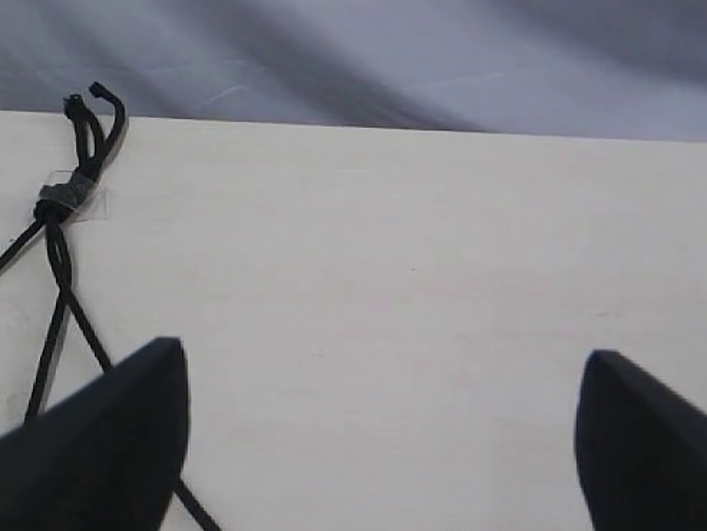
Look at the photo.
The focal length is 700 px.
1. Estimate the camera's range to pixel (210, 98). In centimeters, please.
100.3 cm
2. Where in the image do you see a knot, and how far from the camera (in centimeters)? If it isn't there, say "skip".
(62, 204), 53.2 cm
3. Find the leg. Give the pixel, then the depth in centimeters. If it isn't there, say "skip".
skip
